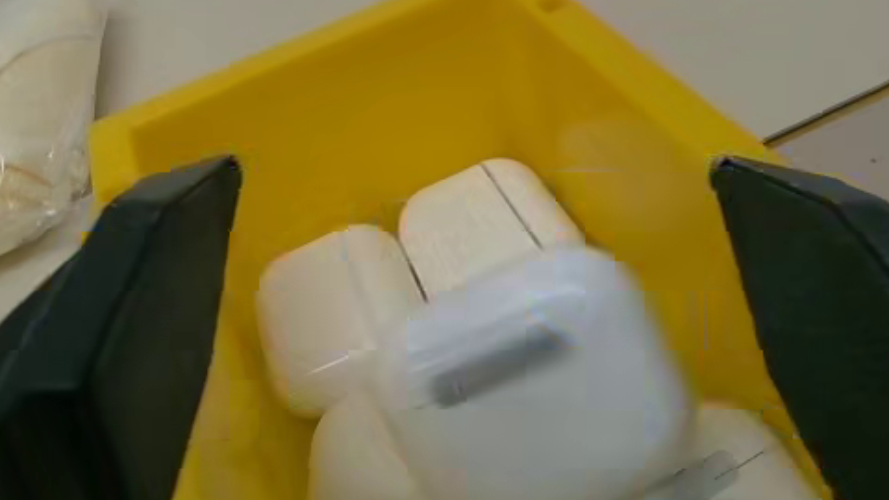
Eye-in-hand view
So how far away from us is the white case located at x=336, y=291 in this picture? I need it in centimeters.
About 18.8 centimeters.
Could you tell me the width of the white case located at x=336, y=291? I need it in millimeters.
About 41 millimeters.
